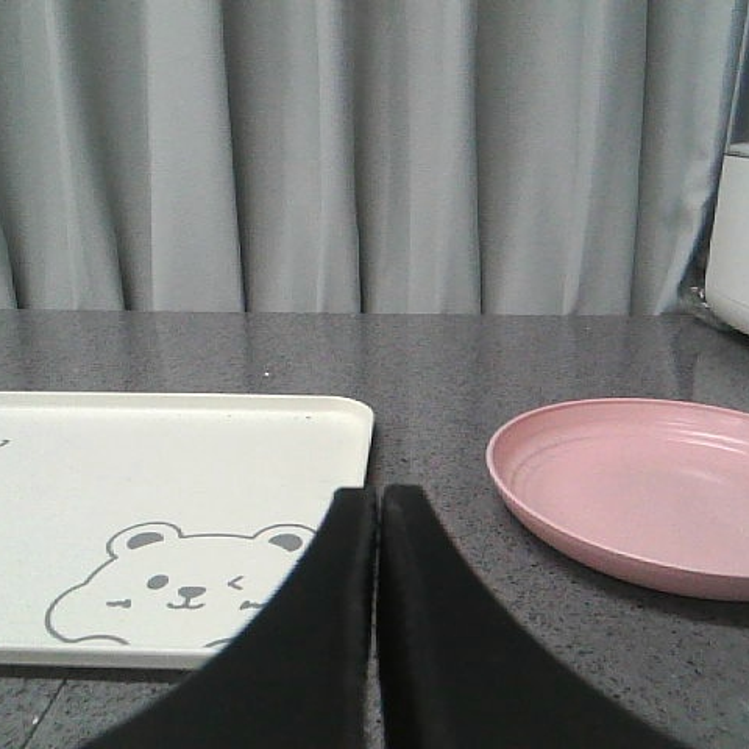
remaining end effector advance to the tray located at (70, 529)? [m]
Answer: About 0.23 m
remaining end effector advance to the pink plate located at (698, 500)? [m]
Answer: About 0.25 m
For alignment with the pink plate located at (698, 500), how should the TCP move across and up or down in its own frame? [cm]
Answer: 17 cm right and 15 cm down
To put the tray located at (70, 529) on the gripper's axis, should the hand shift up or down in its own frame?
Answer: Down
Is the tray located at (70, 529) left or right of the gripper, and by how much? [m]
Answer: 0.15 m left
